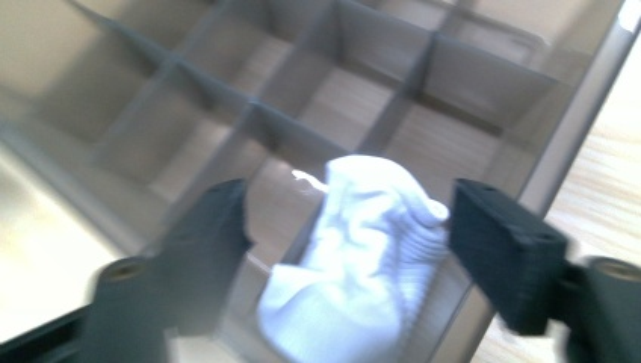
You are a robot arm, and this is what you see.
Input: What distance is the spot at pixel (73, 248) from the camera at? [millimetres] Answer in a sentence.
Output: The distance from the camera to the spot at pixel (73, 248) is 213 mm.
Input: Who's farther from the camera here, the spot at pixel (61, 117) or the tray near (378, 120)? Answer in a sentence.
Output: Out of the spot at pixel (61, 117) and the tray near (378, 120), the one further from the camera is the spot at pixel (61, 117).
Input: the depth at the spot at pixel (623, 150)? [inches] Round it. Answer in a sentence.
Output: The spot at pixel (623, 150) is at a depth of 7 in.
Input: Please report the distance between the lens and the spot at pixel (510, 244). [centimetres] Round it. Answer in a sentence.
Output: The camera sees the spot at pixel (510, 244) at a depth of 7 cm.
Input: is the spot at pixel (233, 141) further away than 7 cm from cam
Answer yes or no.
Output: Yes
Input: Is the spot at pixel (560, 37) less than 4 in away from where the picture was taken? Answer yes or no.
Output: No
